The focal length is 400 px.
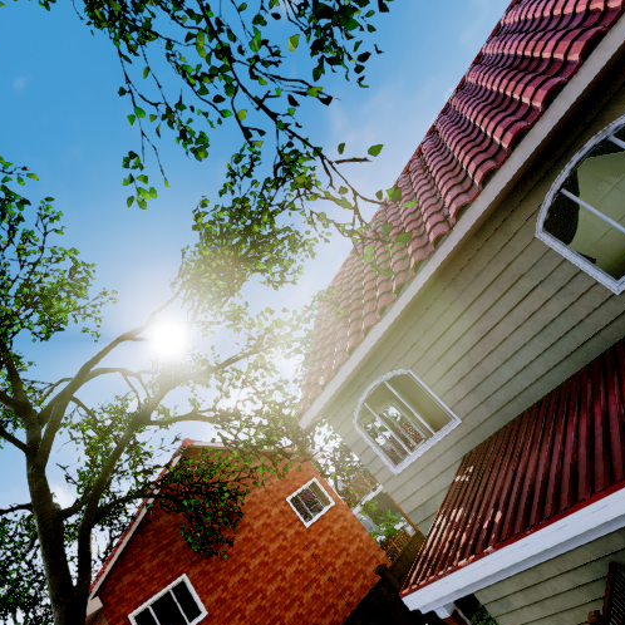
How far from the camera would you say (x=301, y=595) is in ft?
44.8

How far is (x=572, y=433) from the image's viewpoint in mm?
4611

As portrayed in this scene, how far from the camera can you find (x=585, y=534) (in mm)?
3532

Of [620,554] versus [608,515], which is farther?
[620,554]

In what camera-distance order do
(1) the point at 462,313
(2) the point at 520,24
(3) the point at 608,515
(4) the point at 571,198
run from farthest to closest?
(2) the point at 520,24 → (1) the point at 462,313 → (4) the point at 571,198 → (3) the point at 608,515

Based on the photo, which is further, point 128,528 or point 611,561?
point 128,528

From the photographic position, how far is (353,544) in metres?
16.2

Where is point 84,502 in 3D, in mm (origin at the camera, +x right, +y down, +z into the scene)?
(-6262, 5228, 10216)

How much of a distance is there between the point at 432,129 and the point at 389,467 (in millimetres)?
8251

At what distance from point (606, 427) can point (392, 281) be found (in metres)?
4.03

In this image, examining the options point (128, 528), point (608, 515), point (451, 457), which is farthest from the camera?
point (128, 528)

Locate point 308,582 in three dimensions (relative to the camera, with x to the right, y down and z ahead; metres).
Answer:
(-0.17, 9.95, 14.09)

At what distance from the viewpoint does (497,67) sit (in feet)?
25.9

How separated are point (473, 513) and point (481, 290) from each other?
3.44 meters

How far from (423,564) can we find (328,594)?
11.7m

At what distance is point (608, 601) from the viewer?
216 inches

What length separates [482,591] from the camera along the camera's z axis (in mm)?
7527

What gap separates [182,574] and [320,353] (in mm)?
9086

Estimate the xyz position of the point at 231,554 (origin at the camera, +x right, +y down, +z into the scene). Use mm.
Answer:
(-2890, 8613, 13514)

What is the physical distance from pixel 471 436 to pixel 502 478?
2.14m

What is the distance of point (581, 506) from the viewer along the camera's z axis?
3431mm

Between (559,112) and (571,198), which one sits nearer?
(559,112)

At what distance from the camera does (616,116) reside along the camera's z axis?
552 cm
